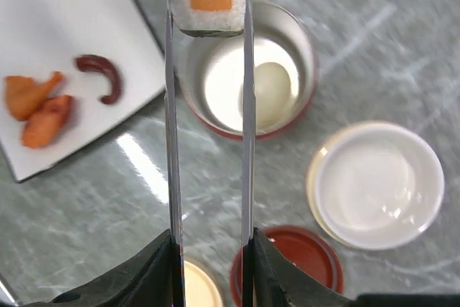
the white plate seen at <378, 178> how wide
4.2 in
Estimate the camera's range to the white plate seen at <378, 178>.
12.8 in
